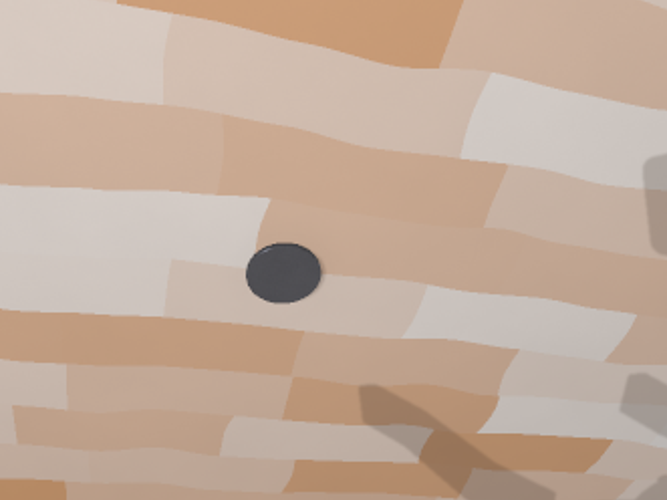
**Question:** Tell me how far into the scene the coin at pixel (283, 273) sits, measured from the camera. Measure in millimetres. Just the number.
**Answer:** 213

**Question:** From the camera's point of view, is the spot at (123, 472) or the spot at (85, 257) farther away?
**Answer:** spot at (123, 472)

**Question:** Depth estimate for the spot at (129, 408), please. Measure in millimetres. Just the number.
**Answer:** 247

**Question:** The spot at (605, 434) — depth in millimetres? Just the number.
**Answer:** 292

